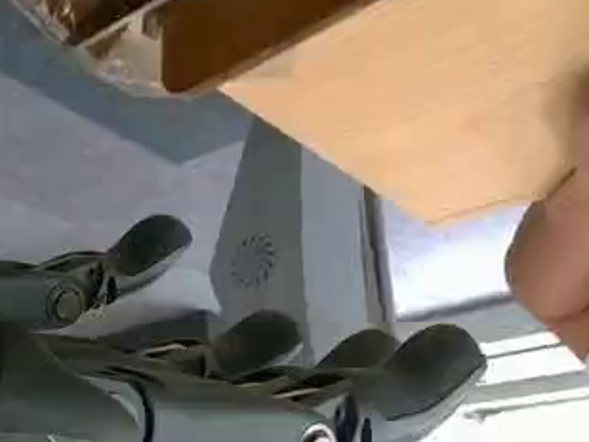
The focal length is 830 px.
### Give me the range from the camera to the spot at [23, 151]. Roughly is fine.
The camera is 220 cm from the spot at [23, 151].

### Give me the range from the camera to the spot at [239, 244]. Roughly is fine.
The camera is 148 cm from the spot at [239, 244].

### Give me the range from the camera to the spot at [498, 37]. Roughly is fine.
The camera is 43 cm from the spot at [498, 37].

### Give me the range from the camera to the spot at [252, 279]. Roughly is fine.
The camera is 144 cm from the spot at [252, 279].

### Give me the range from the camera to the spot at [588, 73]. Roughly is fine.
The camera is 47 cm from the spot at [588, 73].

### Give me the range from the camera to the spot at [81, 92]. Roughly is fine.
The camera is 194 cm from the spot at [81, 92].

